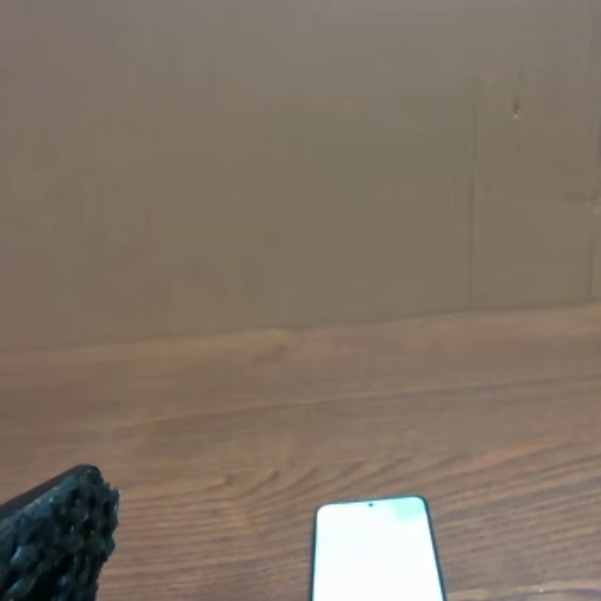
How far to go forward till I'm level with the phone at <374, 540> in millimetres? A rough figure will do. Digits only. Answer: 166
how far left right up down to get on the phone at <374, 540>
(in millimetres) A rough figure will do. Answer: 1 to the right / 209 down
